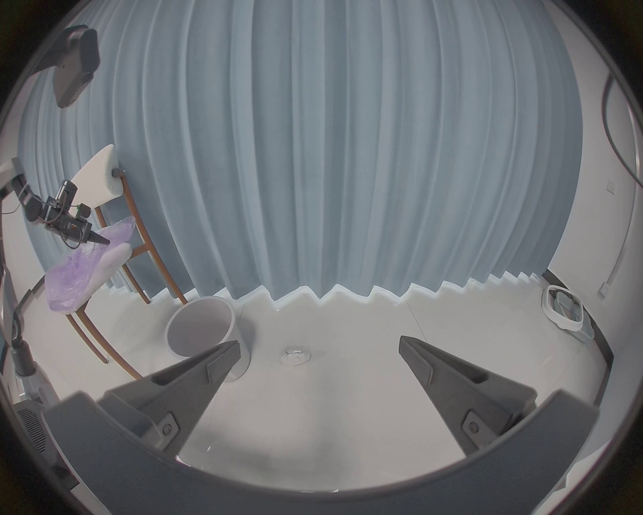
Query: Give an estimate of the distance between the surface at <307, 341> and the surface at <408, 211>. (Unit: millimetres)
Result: 610
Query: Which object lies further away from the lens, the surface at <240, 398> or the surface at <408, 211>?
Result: surface at <408, 211>
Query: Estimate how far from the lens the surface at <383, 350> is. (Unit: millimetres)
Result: 566
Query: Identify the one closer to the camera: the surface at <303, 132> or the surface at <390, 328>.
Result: surface at <303, 132>
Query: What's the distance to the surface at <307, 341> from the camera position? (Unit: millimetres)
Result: 619
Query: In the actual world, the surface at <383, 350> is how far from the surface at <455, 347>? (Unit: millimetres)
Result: 304
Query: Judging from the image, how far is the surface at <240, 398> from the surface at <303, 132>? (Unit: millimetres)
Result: 876
